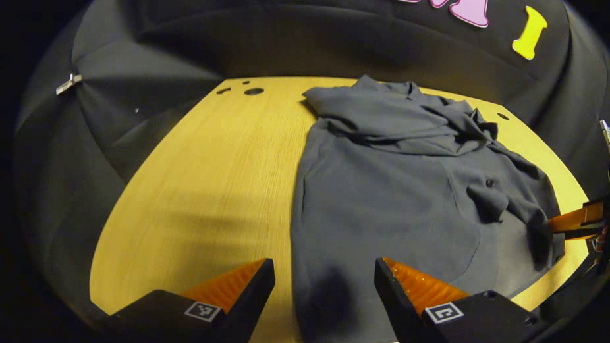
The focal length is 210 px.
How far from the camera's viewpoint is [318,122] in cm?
34.8

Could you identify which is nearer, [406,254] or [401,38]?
[406,254]

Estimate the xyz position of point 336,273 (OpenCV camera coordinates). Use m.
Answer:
(0.028, 0.111, 0.178)

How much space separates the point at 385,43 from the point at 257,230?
591 millimetres

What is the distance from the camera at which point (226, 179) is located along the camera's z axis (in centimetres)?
27.6

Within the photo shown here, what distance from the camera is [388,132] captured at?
0.962 feet

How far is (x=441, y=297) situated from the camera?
71mm

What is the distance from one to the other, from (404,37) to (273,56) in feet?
1.23

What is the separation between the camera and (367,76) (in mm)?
566

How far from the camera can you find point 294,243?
204 mm

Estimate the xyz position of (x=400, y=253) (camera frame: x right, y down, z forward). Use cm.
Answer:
(9.7, 9.8, 18.7)

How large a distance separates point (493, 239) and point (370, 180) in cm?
19.5

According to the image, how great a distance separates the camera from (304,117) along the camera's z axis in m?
0.40

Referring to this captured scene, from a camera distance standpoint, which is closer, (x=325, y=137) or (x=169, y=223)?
(x=169, y=223)

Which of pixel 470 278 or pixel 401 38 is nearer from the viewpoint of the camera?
pixel 470 278

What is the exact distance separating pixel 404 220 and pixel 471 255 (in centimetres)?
10.1

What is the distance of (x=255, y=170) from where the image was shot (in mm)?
289

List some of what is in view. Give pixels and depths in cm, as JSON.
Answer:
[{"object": "grey button-up shirt", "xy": [406, 191], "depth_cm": 24.4}, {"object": "yellow wooden table", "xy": [201, 177], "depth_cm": 28.1}]
